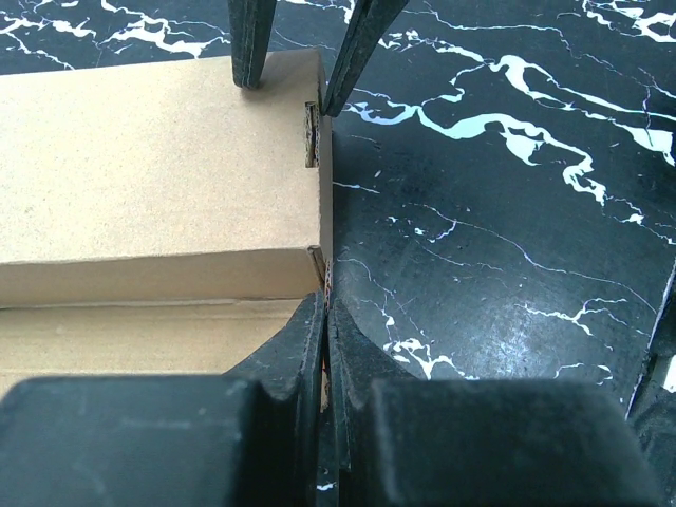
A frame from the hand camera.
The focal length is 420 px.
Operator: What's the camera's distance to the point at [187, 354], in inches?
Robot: 6.6 inches.
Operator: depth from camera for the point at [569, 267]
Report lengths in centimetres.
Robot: 17.9 centimetres.
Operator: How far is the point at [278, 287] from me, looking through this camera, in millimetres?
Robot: 164 millimetres.
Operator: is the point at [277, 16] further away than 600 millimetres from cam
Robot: No.
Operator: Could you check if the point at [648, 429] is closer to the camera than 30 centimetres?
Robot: Yes.
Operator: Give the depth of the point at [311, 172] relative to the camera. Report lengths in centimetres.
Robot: 14.8 centimetres.
